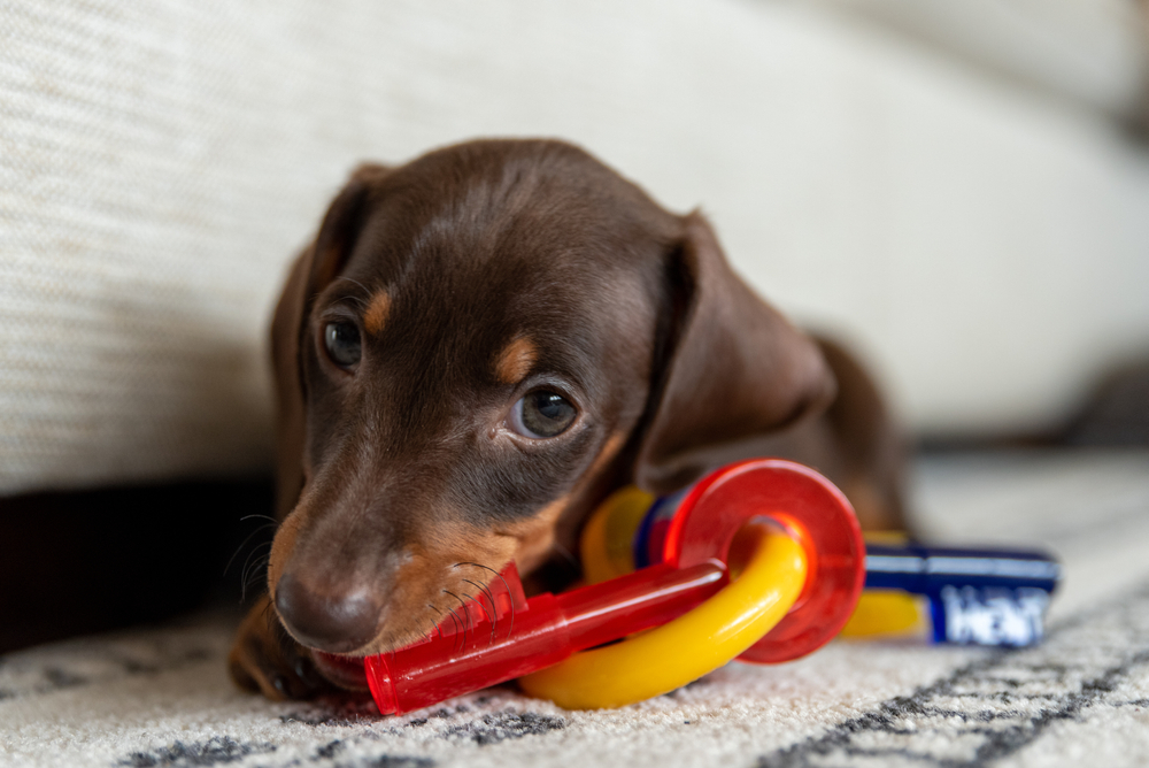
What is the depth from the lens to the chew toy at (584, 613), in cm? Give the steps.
Edges: (366, 658), (861, 593)
True size across the view ≈ 9.5 cm
Size in pixels = sqrt((861 - 366)^2 + (658 - 593)^2) = 499 px
Focal length ≈ 1870 px
Depth = focal length * true size / size in pixels = 1870 * 9.5 / 499 = 35.6 cm
